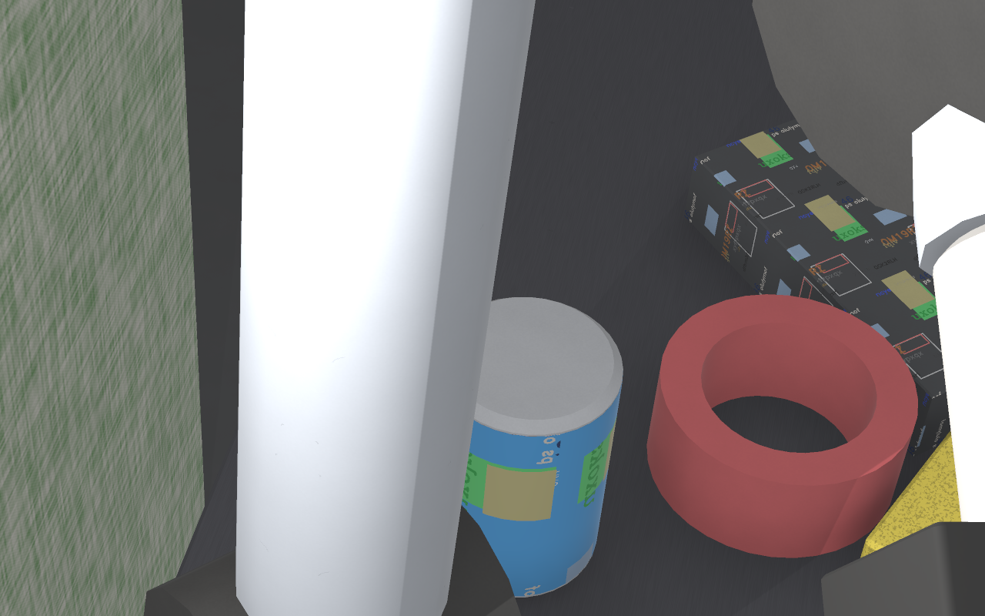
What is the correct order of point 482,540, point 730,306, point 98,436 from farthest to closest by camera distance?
point 98,436 > point 730,306 > point 482,540

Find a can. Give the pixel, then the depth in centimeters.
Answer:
(542, 440), 80.9 centimeters

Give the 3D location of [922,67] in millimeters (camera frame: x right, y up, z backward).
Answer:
(96, 54, -475)

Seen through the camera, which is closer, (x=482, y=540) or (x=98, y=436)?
(x=482, y=540)

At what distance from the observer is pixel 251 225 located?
55.9cm

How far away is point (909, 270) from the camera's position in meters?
0.980

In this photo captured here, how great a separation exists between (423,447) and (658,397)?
12.69 inches

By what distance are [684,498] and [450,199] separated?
1.335ft

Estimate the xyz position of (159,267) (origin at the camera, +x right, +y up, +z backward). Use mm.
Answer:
(-223, 27, -1423)

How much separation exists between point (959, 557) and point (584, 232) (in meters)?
0.633

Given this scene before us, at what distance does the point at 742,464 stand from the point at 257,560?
0.284 metres

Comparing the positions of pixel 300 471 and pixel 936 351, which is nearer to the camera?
pixel 300 471

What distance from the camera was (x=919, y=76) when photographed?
1.566 ft

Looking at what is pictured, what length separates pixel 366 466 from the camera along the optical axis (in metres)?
0.602

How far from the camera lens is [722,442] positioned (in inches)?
34.95

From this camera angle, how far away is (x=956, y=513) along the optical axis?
894 mm

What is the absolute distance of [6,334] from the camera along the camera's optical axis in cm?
113.9

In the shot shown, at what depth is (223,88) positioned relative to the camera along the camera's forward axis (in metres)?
2.119
